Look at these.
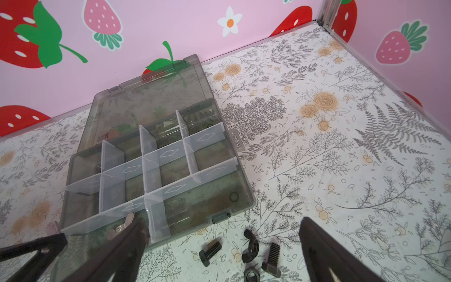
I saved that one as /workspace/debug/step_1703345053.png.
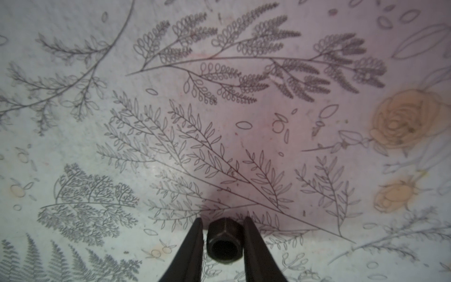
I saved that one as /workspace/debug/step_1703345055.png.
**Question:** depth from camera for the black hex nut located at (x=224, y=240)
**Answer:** 93 mm.

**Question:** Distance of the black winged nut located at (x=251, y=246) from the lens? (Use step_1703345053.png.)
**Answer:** 219 mm.

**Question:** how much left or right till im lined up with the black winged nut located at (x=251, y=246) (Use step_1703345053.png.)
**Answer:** Right 42 mm.

